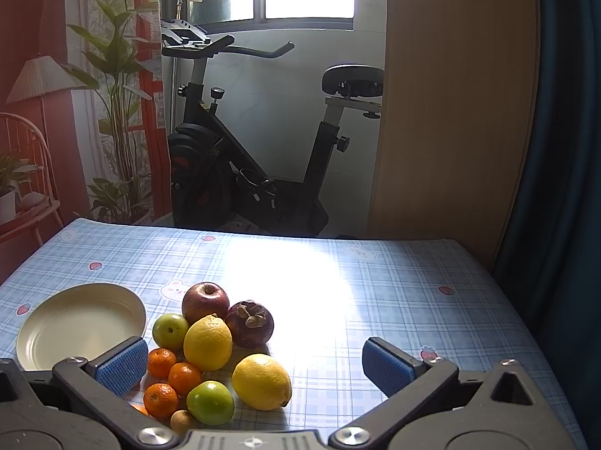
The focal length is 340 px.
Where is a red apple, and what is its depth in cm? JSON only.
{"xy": [205, 302], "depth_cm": 40.4}
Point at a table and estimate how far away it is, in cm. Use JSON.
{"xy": [391, 302], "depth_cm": 47.5}
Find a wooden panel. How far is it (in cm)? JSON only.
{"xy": [454, 104], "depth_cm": 51.4}
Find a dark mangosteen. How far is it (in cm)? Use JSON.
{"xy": [250, 323], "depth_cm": 37.7}
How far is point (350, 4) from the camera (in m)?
1.095
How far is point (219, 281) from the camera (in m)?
0.529
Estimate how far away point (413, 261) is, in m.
0.566
